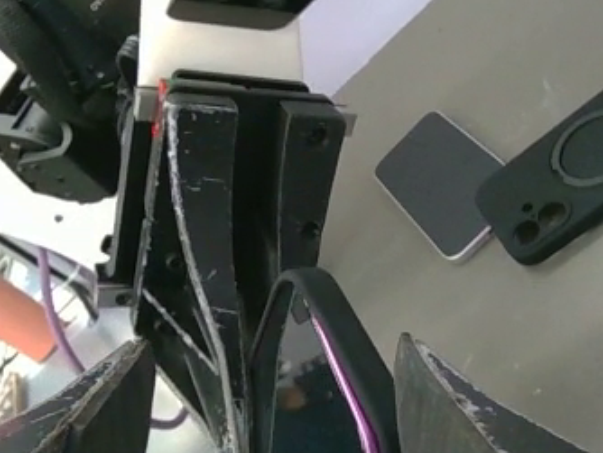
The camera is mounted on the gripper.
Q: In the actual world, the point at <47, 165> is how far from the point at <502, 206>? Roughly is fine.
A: 10 inches
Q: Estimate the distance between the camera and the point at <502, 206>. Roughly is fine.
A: 17 inches
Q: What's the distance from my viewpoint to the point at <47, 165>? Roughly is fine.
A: 14 inches
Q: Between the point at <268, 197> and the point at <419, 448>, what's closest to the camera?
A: the point at <419, 448>
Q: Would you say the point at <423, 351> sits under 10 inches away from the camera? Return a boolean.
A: true
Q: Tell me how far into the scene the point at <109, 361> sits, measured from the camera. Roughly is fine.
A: 5 inches
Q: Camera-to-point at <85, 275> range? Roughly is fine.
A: 33 inches
